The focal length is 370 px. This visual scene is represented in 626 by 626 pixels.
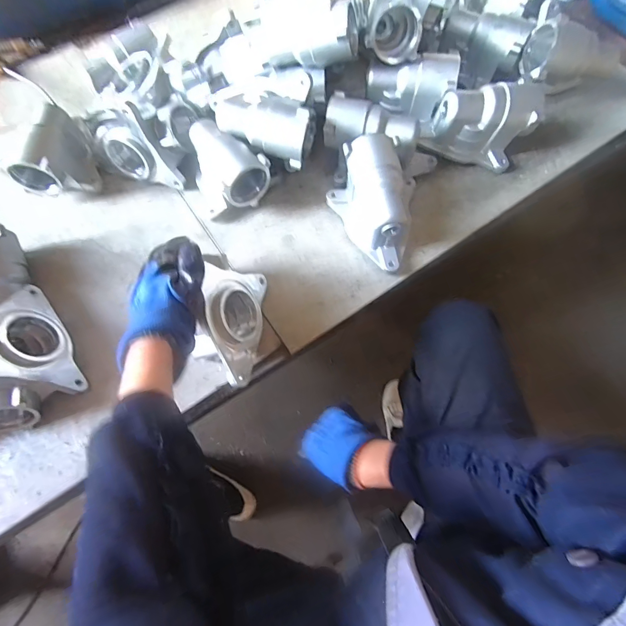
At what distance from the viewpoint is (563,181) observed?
2.082 feet

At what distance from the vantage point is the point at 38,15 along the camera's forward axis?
721 mm

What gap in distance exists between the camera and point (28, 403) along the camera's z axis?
1.508 ft

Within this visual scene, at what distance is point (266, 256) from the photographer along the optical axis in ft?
1.889

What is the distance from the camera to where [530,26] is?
58.4 centimetres

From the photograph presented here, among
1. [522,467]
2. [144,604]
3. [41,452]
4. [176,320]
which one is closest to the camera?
[144,604]

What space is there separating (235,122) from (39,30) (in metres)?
0.546

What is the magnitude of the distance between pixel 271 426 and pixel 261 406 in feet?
0.172

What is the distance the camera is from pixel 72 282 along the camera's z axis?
0.561 meters

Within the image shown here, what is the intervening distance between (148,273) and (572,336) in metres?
1.123

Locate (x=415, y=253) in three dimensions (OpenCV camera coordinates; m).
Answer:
(0.157, -0.090, 0.569)

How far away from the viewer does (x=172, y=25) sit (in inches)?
30.75

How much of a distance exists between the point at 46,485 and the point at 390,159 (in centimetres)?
62.6

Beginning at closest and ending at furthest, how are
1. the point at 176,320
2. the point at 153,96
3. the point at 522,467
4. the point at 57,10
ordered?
the point at 522,467
the point at 176,320
the point at 153,96
the point at 57,10

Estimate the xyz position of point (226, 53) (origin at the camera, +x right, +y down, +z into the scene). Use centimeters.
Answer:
(-14.2, -42.4, 60.9)

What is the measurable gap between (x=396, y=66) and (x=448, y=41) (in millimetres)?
150

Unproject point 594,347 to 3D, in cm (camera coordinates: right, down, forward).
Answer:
(76.6, 9.4, 101.4)

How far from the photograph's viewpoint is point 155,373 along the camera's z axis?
34.2cm

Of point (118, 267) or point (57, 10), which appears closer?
point (118, 267)

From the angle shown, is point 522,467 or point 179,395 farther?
point 179,395

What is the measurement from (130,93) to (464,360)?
0.642 m

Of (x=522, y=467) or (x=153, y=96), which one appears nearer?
(x=522, y=467)

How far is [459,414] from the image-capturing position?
1.638 ft
